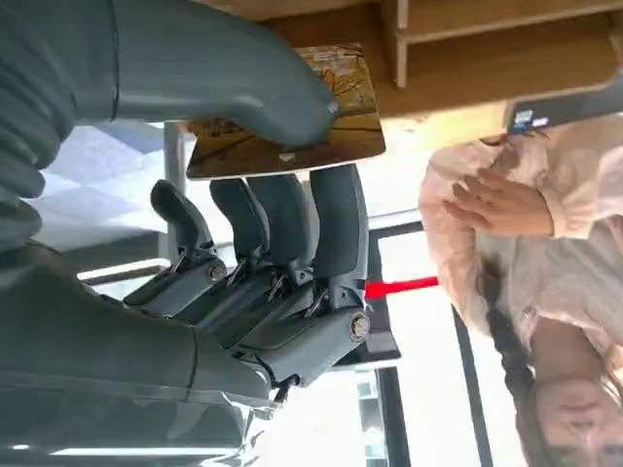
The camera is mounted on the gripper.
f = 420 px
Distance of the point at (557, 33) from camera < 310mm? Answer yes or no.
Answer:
Yes.
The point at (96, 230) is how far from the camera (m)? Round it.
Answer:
2.89m.
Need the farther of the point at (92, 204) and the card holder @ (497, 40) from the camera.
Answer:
The point at (92, 204).
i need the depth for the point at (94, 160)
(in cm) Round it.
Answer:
191cm.
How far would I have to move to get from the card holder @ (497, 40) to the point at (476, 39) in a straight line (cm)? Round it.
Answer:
1cm.
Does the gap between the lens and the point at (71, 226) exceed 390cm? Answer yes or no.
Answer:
No.
